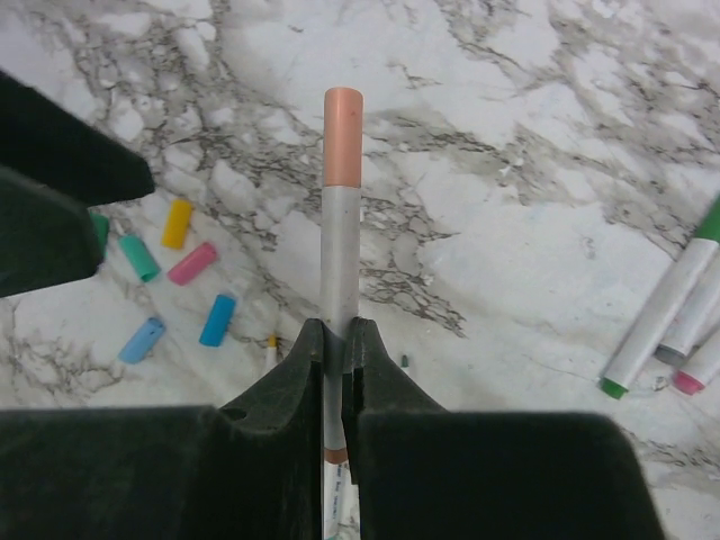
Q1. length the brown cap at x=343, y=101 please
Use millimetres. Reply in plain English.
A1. It comes to about 30 millimeters.

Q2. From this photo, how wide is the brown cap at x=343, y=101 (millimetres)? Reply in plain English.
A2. It measures about 12 millimeters.

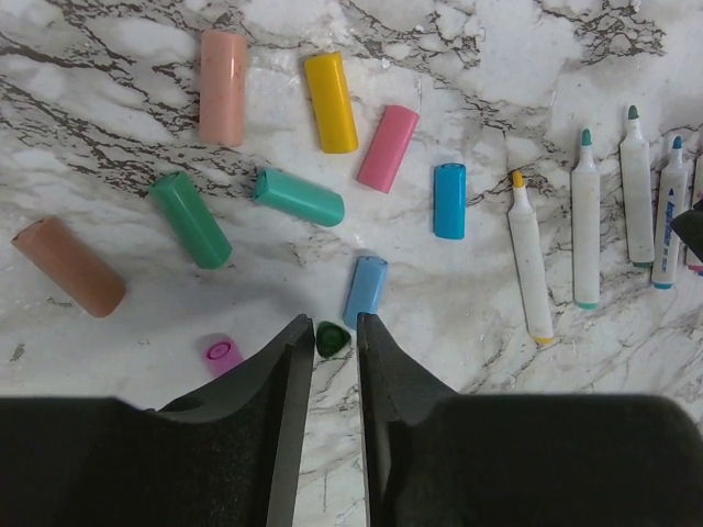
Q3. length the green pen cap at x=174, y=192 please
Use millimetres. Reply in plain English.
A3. It comes to about 32 millimeters.

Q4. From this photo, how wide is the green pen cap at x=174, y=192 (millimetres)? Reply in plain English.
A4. It measures about 12 millimeters.

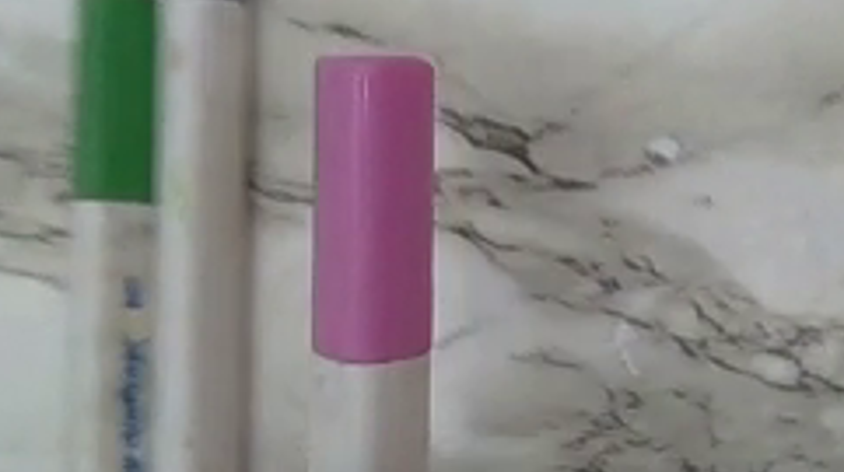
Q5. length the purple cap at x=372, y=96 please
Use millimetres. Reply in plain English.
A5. It comes to about 30 millimeters.

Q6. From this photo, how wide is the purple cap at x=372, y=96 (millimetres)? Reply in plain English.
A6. It measures about 12 millimeters.

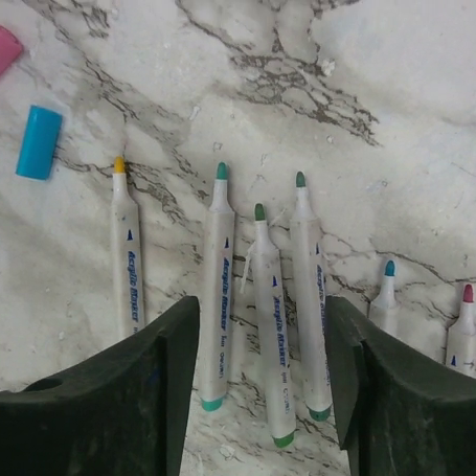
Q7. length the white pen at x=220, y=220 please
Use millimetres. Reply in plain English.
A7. It comes to about 111 millimeters.

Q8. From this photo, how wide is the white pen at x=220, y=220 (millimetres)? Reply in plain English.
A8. It measures about 12 millimeters.

